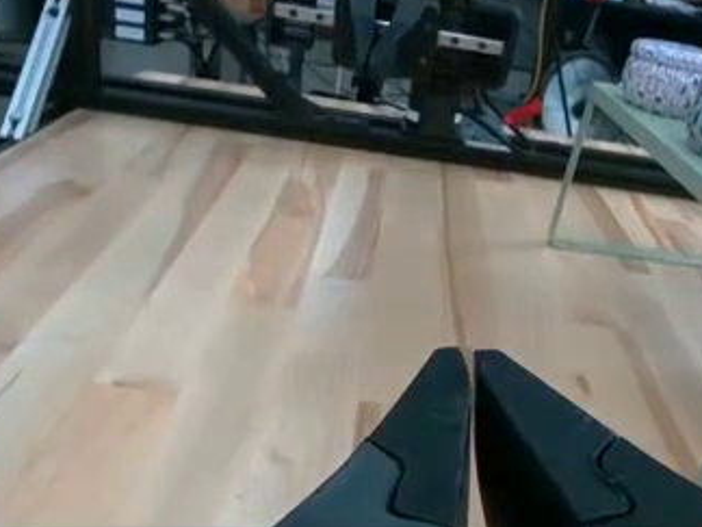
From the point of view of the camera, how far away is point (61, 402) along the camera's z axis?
13.56 inches

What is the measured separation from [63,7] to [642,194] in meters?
0.605

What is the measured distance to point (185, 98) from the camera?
76.0 centimetres

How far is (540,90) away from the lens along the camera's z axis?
29.56 inches

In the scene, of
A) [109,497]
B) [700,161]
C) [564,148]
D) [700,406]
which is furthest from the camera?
[564,148]

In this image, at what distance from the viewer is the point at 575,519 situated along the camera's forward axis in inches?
2.41

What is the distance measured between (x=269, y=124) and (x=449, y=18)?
278 mm

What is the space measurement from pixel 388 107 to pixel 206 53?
0.212m

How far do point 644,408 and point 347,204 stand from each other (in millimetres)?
302

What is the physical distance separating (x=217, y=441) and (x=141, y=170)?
0.344 metres

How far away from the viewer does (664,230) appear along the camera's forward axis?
635 millimetres

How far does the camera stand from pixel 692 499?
6.0 cm

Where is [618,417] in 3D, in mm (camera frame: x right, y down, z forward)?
(148, 85, 376)

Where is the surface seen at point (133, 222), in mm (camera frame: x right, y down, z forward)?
(-155, -30, 526)

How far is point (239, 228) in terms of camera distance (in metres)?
0.535

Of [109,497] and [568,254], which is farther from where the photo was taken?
[568,254]

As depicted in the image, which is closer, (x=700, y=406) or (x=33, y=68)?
(x=700, y=406)

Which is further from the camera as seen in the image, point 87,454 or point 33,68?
point 33,68

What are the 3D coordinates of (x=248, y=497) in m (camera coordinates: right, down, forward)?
(-0.043, 0.099, 0.302)

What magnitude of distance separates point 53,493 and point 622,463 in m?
0.279

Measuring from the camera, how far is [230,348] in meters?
0.399

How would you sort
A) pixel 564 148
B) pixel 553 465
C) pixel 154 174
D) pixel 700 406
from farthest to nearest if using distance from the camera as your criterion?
1. pixel 564 148
2. pixel 154 174
3. pixel 700 406
4. pixel 553 465

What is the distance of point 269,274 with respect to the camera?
18.84 inches
